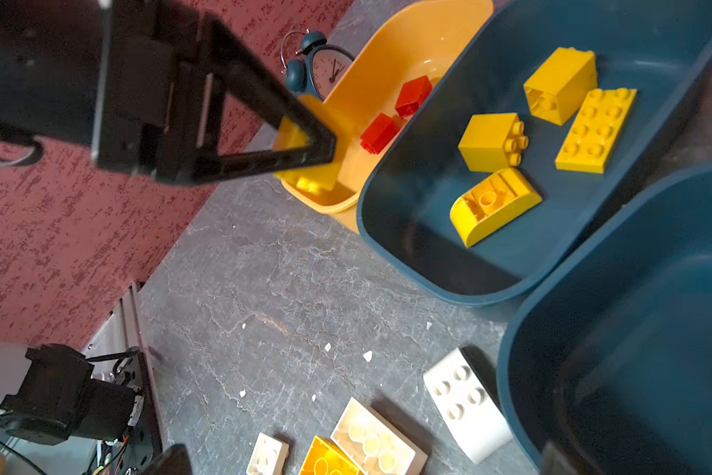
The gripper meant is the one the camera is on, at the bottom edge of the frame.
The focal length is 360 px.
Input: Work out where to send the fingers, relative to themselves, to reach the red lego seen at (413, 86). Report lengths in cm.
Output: It needs 6.8cm to the right, 7.3cm up and 39.4cm forward.
